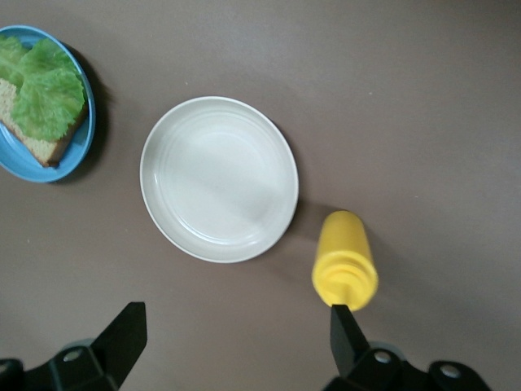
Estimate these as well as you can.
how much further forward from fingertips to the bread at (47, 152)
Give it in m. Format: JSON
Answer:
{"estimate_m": 0.277}
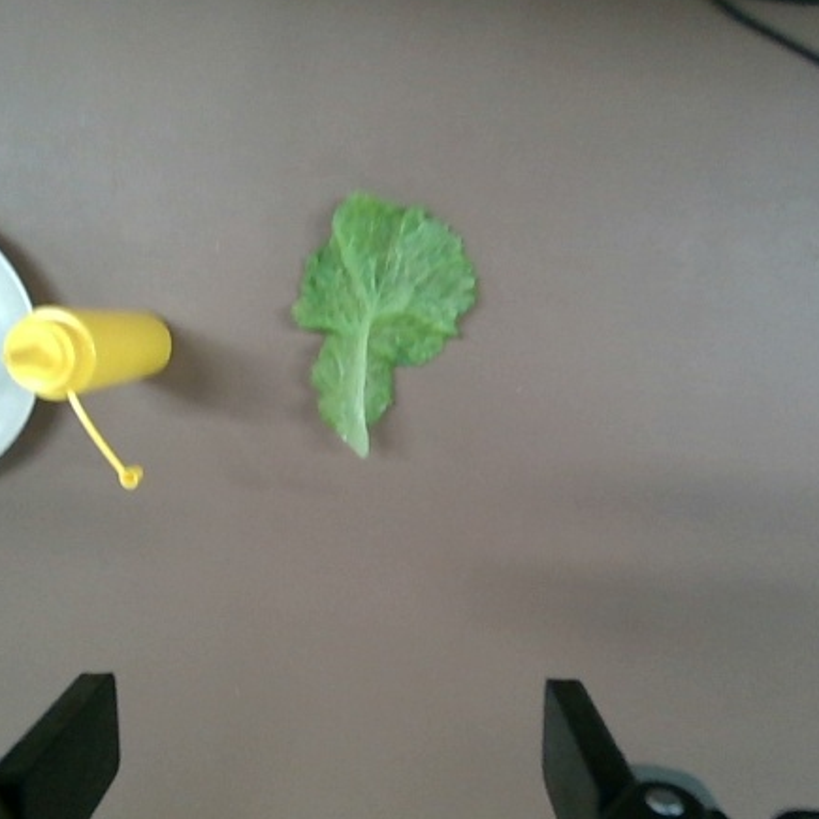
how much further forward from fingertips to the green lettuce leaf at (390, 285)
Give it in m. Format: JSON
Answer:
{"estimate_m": 0.348}
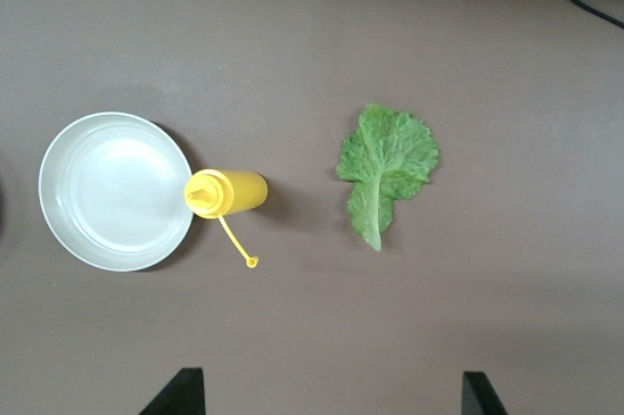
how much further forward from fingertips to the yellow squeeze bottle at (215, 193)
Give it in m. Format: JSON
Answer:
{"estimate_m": 0.258}
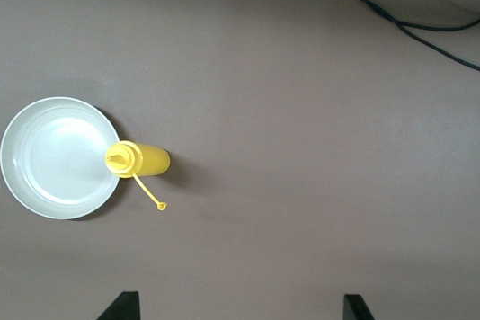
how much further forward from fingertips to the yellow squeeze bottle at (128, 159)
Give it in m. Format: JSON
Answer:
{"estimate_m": 0.273}
